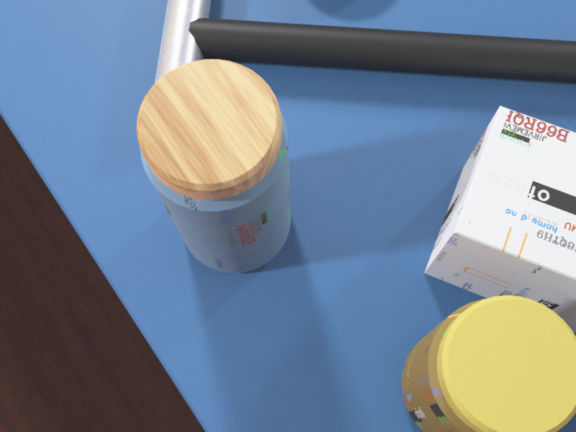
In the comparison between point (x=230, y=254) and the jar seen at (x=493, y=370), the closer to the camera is the jar seen at (x=493, y=370).
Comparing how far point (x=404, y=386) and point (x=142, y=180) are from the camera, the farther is point (x=142, y=180).
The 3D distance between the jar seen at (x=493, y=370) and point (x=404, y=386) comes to 3.7 inches.
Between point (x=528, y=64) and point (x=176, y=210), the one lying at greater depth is point (x=528, y=64).
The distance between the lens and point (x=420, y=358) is 12.6 inches.
